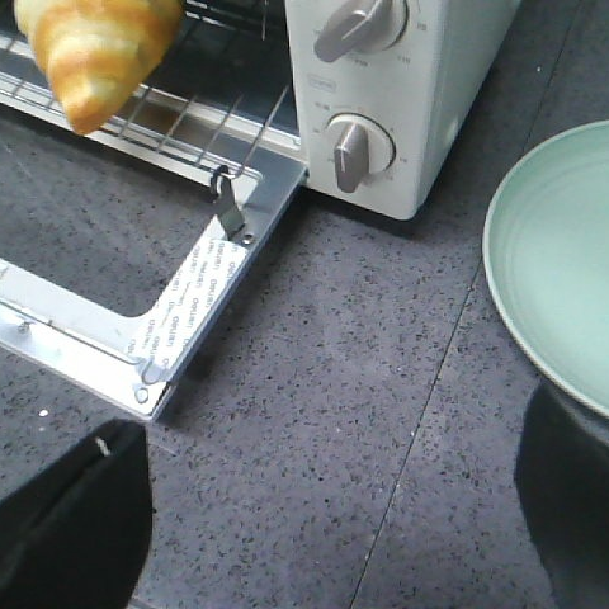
In the end effector's frame, the bread @ <97, 47>'s up/down displacement from the approach line is 7.4 centimeters up.
Seen from the camera, the bread @ <97, 47> lies at a depth of 30.0 centimeters.
Along the gripper's pointing direction, the plate @ <607, 222> lies ahead of the fingertips by 25.7 centimeters.
Relative to the gripper, the plate @ <607, 222> is on the right.
In this image, the bread @ <97, 47> sits on the gripper's left.
